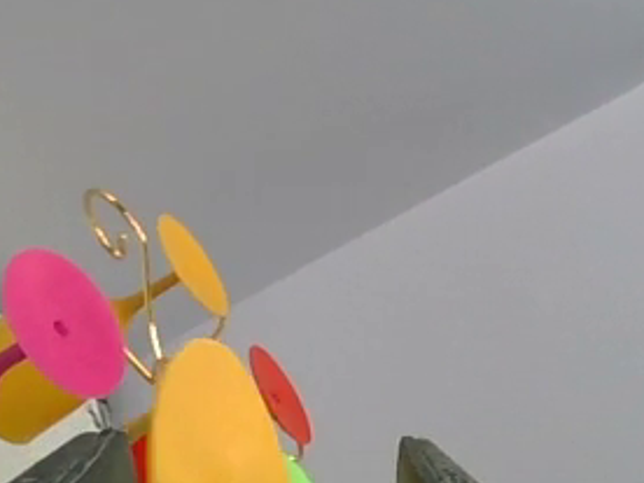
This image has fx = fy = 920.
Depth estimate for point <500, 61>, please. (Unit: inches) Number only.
40.0
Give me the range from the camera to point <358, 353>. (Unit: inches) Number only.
43.8
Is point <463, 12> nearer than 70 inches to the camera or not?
Yes
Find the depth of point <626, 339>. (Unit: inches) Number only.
39.7
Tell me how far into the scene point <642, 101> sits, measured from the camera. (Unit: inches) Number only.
43.5
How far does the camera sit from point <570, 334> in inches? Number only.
40.6
